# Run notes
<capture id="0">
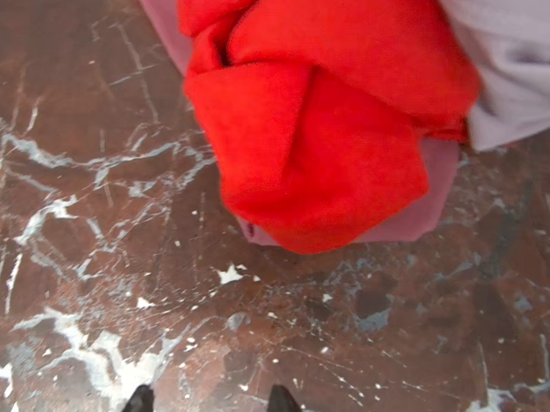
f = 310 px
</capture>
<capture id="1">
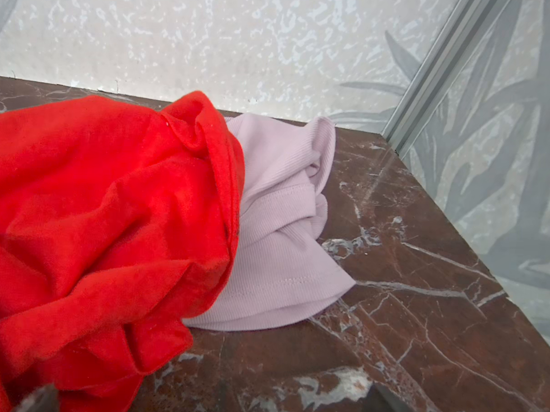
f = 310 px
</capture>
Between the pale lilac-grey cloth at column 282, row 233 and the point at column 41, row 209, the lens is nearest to the point at column 41, row 209.
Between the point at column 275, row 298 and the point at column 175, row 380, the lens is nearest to the point at column 175, row 380.
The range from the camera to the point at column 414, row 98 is 20 in.
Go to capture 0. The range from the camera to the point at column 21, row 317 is 6 in.
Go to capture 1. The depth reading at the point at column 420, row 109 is 20 in.
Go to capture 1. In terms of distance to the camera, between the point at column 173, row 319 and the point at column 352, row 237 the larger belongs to the point at column 352, row 237.
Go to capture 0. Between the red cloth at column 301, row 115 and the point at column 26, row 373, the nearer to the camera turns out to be the red cloth at column 301, row 115.
